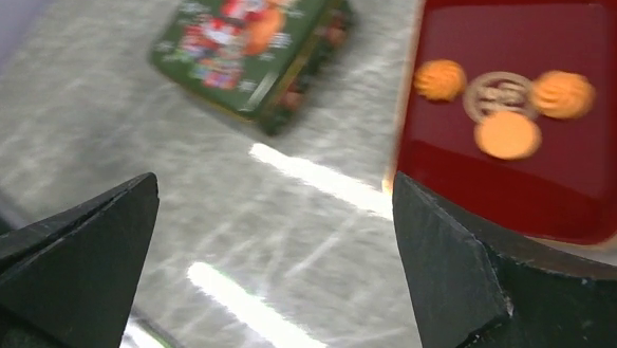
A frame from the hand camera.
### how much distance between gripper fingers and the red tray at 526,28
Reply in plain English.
34.2 cm, roughly.

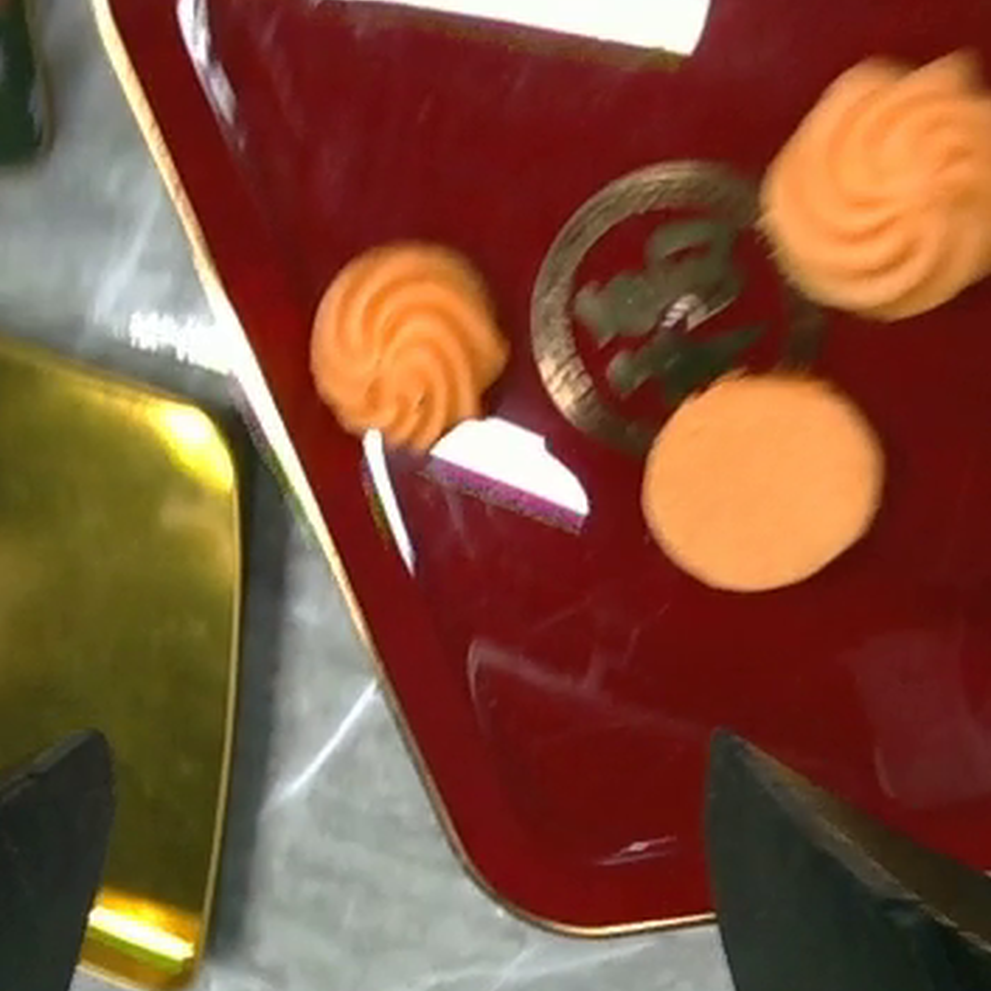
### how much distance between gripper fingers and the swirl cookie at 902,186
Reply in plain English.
12.7 cm, roughly.

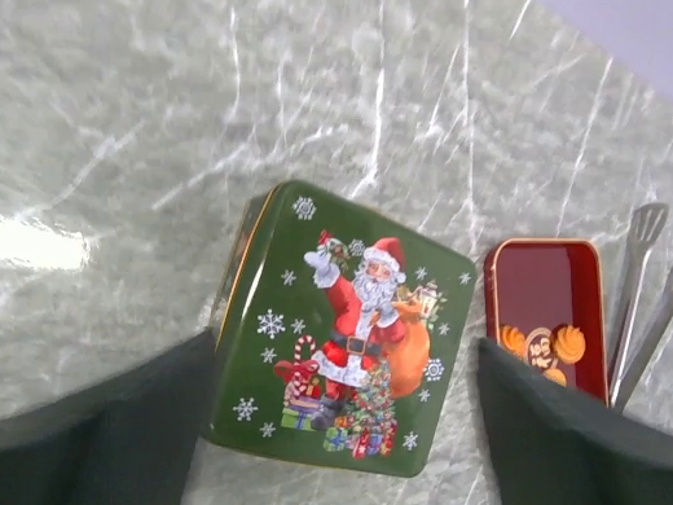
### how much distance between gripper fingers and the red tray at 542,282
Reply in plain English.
43.5 cm, roughly.

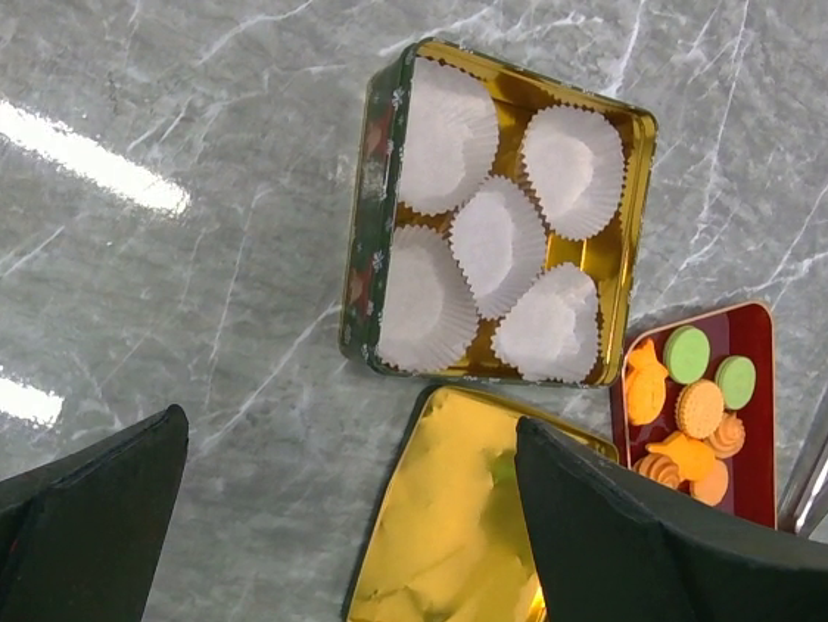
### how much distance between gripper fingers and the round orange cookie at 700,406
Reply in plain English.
40.4 cm, roughly.

